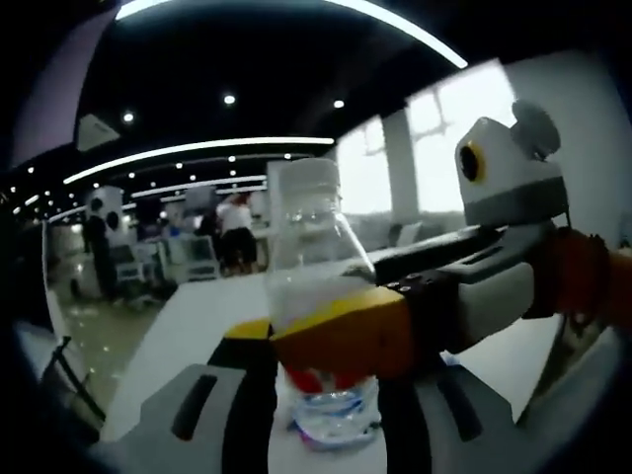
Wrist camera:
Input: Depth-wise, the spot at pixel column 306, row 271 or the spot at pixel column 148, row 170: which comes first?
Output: The spot at pixel column 306, row 271.
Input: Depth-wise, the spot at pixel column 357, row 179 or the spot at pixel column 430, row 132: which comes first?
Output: The spot at pixel column 430, row 132.
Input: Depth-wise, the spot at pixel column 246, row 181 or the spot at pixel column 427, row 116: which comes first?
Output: The spot at pixel column 427, row 116.
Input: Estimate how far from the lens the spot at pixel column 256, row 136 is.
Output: 3.8 m.
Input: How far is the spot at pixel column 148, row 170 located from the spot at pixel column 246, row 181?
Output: 2.9 m.
